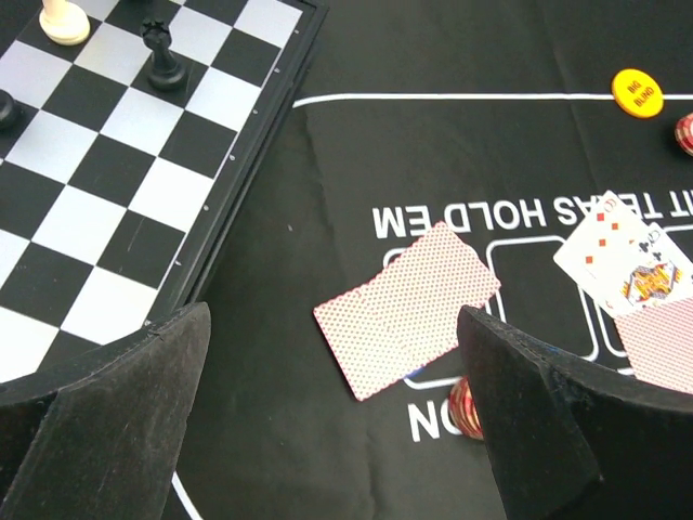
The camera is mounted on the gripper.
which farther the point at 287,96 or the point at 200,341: the point at 287,96
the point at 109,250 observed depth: 23 centimetres
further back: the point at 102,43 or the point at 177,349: the point at 102,43
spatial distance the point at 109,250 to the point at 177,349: 14 centimetres
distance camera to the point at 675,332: 32 centimetres
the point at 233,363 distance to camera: 26 centimetres
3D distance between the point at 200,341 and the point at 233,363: 12 centimetres
